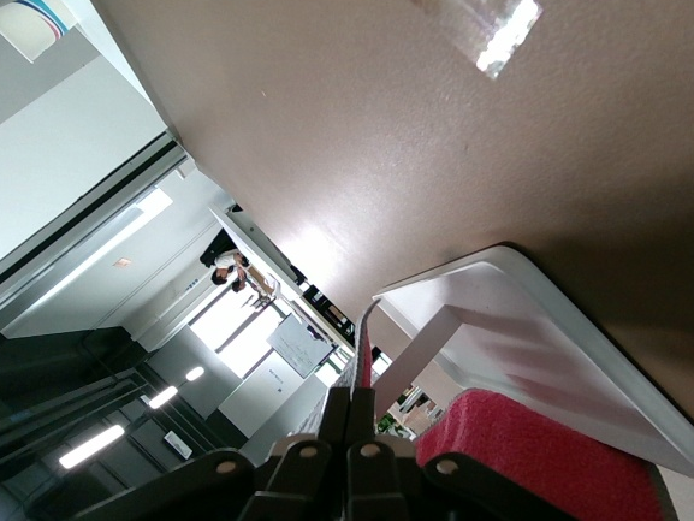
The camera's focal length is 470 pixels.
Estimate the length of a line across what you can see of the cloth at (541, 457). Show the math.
Real span ≈ 11.1 cm
Endpoints: (439, 422), (670, 502)
Span in pixels = sqrt((670 - 439)^2 + (502 - 422)^2) = 244 px
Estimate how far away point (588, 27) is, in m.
0.075
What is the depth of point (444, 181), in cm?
15.3
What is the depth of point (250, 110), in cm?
26.5
